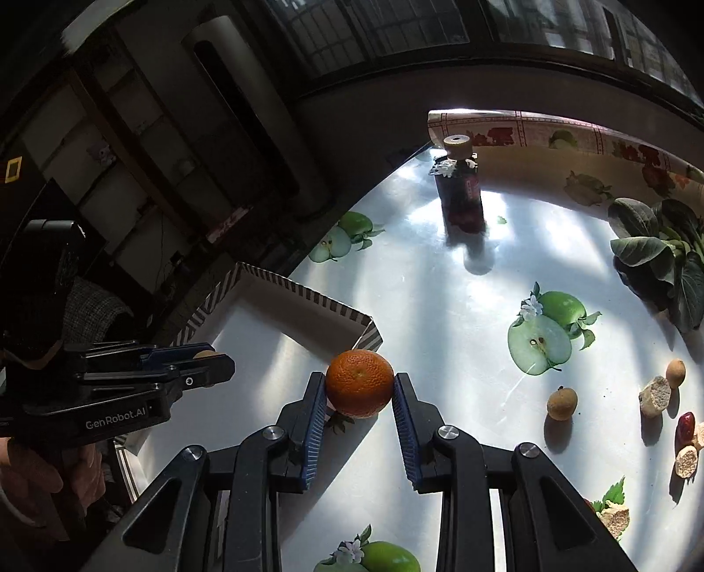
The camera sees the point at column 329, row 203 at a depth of 76.3 in.
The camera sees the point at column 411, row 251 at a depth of 11.8 in.
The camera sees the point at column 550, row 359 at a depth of 6.9 in.
